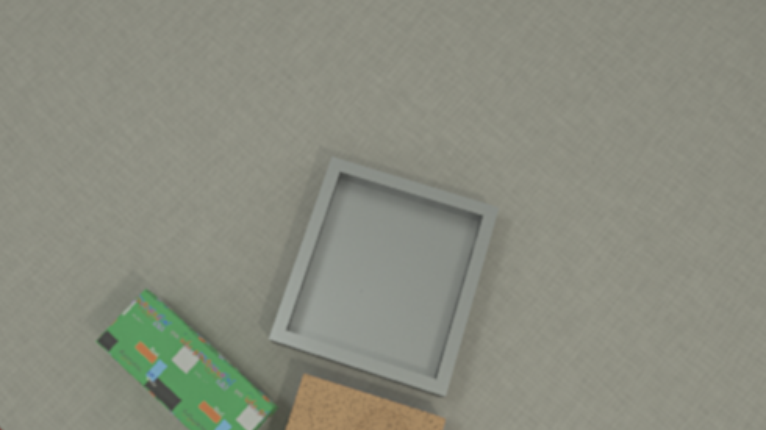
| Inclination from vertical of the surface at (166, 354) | 90° |
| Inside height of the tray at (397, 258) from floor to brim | 16 millimetres |
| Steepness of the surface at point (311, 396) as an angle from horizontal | 0° |
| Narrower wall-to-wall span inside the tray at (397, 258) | 106 millimetres |
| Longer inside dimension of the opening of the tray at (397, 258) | 119 millimetres |
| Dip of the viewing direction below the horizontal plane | 74° |
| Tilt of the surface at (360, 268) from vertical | 90° |
